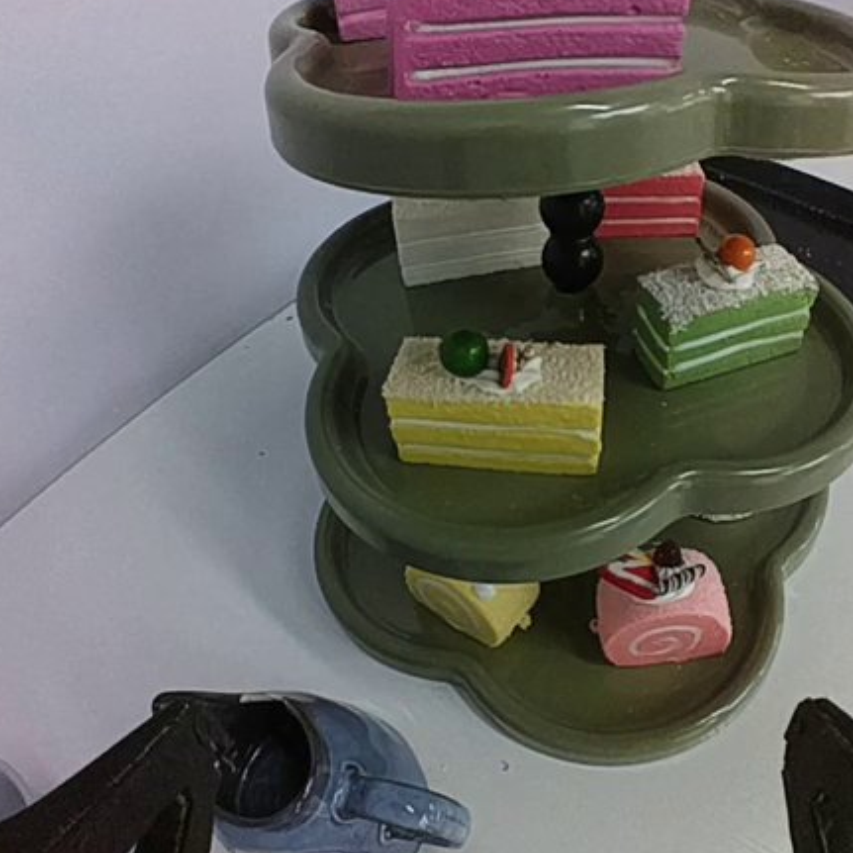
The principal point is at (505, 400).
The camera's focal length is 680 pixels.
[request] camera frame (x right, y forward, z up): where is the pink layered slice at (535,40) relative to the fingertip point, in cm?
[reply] [0.7, 4.5, 13.4]
